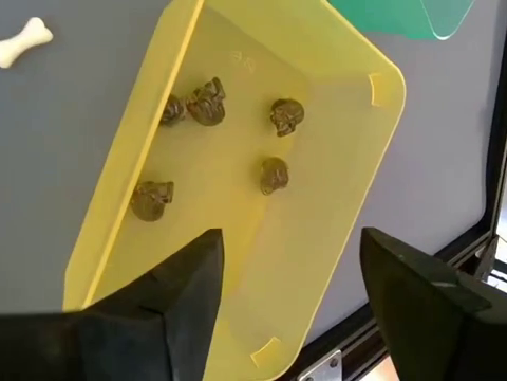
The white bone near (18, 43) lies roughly 138 mm from the fingertips.
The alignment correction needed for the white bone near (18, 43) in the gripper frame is 110 mm to the left and 63 mm up.
